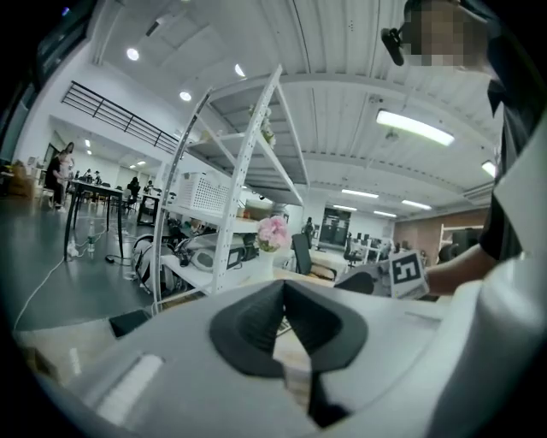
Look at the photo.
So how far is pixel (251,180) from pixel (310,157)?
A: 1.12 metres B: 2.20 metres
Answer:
B
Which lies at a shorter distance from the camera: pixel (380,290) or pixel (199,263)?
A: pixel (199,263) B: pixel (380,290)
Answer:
B
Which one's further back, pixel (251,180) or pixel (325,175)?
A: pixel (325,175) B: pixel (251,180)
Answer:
A
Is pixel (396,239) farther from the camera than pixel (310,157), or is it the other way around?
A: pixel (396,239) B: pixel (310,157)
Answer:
A
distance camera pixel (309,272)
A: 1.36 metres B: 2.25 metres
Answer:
A
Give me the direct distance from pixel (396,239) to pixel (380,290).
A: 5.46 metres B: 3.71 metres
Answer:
A
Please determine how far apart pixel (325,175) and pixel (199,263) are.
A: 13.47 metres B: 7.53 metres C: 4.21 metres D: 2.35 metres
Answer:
C
